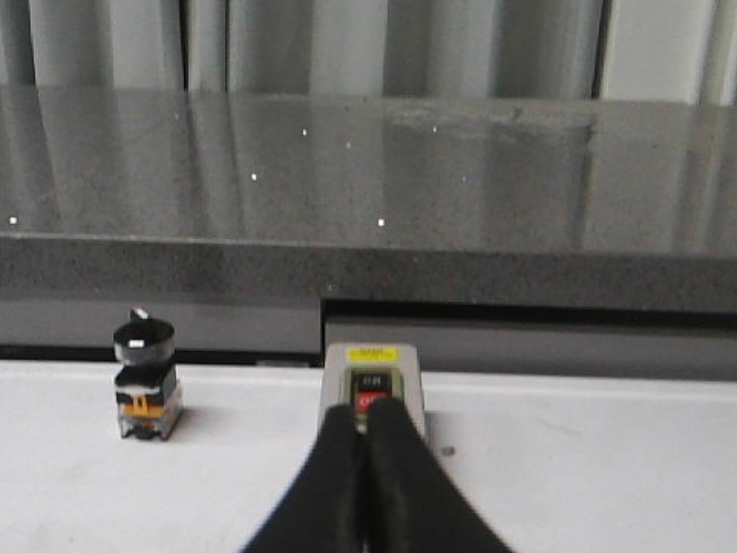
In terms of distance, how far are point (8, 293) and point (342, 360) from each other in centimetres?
25.8

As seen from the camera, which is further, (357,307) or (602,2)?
(602,2)

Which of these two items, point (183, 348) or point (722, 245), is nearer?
point (722, 245)

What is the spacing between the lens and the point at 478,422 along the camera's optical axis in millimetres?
485

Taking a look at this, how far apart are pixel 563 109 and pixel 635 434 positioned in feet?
2.035

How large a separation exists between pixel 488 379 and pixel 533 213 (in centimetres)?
13.3

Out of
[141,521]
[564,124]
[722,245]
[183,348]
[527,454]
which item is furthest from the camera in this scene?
[564,124]

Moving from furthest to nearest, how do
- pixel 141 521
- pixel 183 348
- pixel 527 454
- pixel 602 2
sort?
pixel 602 2, pixel 183 348, pixel 527 454, pixel 141 521

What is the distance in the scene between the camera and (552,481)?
434 mm

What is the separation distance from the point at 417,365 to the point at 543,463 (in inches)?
3.65

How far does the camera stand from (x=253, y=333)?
0.545m

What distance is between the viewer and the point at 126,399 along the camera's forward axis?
447 millimetres

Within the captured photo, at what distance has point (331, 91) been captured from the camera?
3.738ft

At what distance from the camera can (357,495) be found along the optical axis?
8.7cm

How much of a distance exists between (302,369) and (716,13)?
82.6 cm

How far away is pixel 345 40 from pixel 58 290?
708mm

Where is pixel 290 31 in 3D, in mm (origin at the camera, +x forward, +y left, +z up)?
(1108, 116, 363)

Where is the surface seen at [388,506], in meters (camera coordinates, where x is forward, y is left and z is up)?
(0.084, -0.002, -0.025)

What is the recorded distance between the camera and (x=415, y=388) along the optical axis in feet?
1.390

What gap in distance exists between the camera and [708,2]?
101.5 centimetres

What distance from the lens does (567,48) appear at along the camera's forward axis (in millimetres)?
1085

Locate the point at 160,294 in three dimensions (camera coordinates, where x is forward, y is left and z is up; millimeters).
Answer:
(539, 149, -13)

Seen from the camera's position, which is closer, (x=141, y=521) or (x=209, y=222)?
(x=141, y=521)
